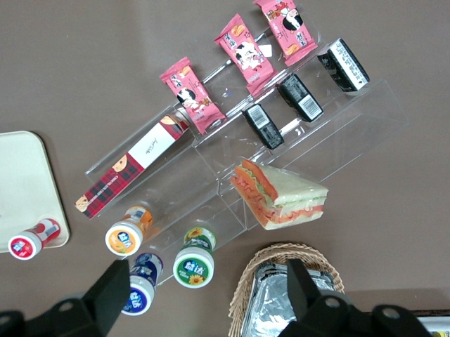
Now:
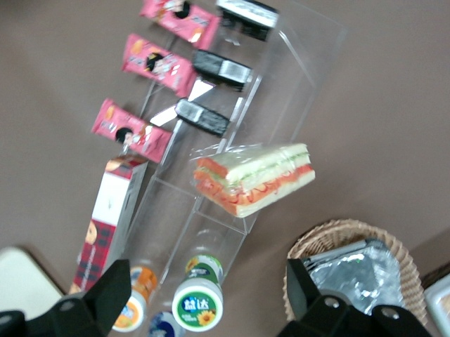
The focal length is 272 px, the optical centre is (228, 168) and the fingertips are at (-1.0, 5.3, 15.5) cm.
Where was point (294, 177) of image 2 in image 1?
[310, 213]
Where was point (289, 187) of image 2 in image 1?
[303, 220]
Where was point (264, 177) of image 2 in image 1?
[295, 208]
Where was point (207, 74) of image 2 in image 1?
[289, 97]
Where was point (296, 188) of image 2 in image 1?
[306, 221]
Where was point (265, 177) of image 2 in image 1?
[295, 208]
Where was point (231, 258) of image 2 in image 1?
[224, 241]
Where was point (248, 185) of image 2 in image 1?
[284, 210]
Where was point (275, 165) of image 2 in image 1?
[305, 201]
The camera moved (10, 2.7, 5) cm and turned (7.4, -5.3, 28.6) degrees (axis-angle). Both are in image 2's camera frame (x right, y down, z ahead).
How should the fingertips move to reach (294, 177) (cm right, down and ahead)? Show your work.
Same point in image 1: (310, 213)
Lens distortion: small
Without the rotation = (310, 213) rotated by (-7.4, 5.3, -28.6) degrees = (361, 197)
Parallax in x = 361 - 294 = 67 px
Pixels from centre = 361 - 228 = 133 px
Depth = (focal length * move right - pixels from centre * move ahead) / parallax = (272 * 10 - 133 * 5) / 67 = (2720 - 665) / 67 = 2055 / 67 = 30.7 cm
Right of the camera = (x - centre x) * depth / focal length = (294 - 228) * 30.7 / 272 = 7.4 cm
Down from the camera = (y - centre y) * depth / focal length = (177 - 168) * 30.7 / 272 = 1.0 cm
From the fingertips = (right, down, depth) - fingertips = (7.4, 1.0, 30.7) - (-1.0, 5.3, 15.5) = (8.4, -4.3, 15.2) cm
Would the fingertips close on that exact spot? no
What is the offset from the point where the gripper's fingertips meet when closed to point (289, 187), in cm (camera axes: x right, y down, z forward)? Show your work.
Same point in image 1: (303, 220)
Lens distortion: small
Without the rotation = (303, 220) rotated by (-7.4, 5.3, -28.6) degrees = (358, 207)
Parallax in x = 358 - 289 = 69 px
Pixels from centre = 358 - 228 = 130 px
Depth = (focal length * move right - pixels from centre * move ahead) / parallax = (272 * 10 - 130 * 5) / 69 = (2720 - 650) / 69 = 2070 / 69 = 30.0 cm
Right of the camera = (x - centre x) * depth / focal length = (289 - 228) * 30.0 / 272 = 6.7 cm
Down from the camera = (y - centre y) * depth / focal length = (187 - 168) * 30.0 / 272 = 2.1 cm
From the fingertips = (right, down, depth) - fingertips = (6.7, 2.1, 30.0) - (-1.0, 5.3, 15.5) = (7.7, -3.2, 14.5) cm
Would the fingertips close on that exact spot? no
